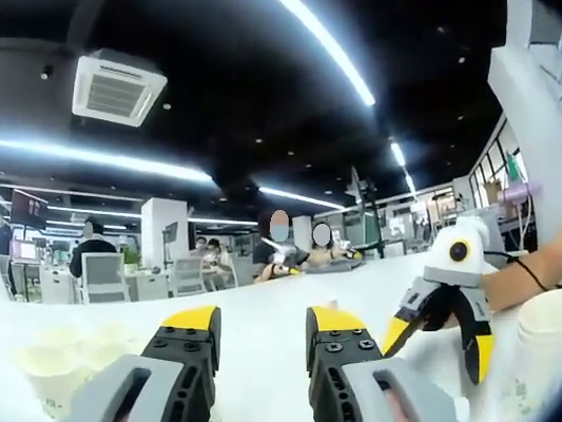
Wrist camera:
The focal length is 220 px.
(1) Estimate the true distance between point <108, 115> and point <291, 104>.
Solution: 229 cm.
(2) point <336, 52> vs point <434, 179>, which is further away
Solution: Point <434, 179>.
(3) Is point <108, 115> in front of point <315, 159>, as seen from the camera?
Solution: Yes.
